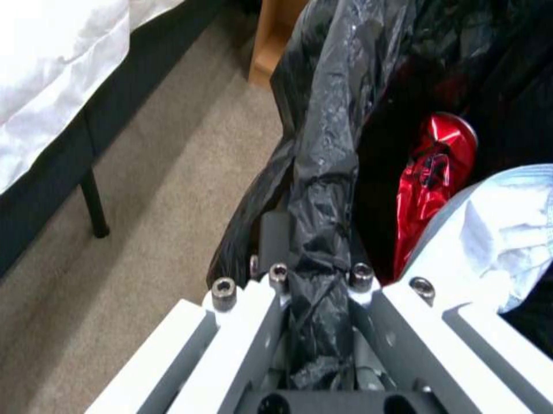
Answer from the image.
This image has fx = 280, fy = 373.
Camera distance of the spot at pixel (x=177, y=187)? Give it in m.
0.704 meters
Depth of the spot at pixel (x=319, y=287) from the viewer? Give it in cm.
8.6 centimeters
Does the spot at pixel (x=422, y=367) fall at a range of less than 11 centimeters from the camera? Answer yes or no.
Yes
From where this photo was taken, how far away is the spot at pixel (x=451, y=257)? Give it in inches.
7.6 inches
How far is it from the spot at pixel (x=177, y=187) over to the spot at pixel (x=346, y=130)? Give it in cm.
65.7 centimeters
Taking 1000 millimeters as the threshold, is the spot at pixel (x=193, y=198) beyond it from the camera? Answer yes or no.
No
